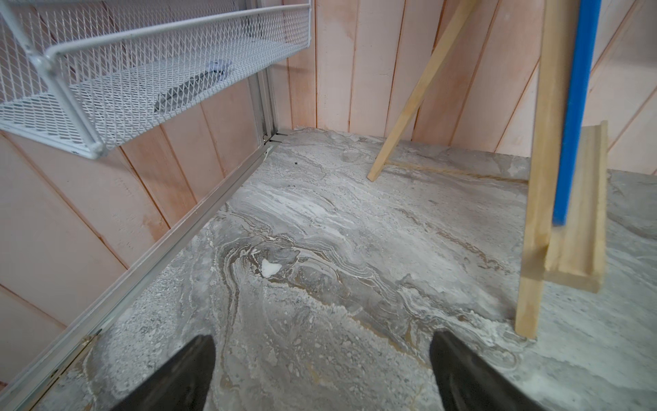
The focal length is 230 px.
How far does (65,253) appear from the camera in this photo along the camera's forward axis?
219 mm

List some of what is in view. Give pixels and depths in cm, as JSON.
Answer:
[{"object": "wooden easel", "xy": [582, 233], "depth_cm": 13.9}]

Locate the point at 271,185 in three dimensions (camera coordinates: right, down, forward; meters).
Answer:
(-0.072, -0.032, 0.322)

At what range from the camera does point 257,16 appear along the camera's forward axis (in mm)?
215

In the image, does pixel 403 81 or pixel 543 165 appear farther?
pixel 403 81

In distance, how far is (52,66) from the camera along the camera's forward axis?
0.10 meters

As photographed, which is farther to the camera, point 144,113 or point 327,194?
point 327,194

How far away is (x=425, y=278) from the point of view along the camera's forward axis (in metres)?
0.22

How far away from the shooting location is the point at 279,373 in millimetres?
165

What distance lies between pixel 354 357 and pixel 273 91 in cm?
44.0

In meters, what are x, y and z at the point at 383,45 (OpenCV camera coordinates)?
(0.094, -0.240, 0.359)

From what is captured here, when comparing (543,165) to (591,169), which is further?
(591,169)

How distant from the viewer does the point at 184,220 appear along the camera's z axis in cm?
32.4

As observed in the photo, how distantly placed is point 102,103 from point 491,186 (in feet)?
1.30

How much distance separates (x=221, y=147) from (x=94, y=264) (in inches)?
8.61

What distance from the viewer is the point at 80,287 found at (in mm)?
234

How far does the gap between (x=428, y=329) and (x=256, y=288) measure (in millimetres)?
150

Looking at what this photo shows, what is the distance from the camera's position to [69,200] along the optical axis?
0.22 m
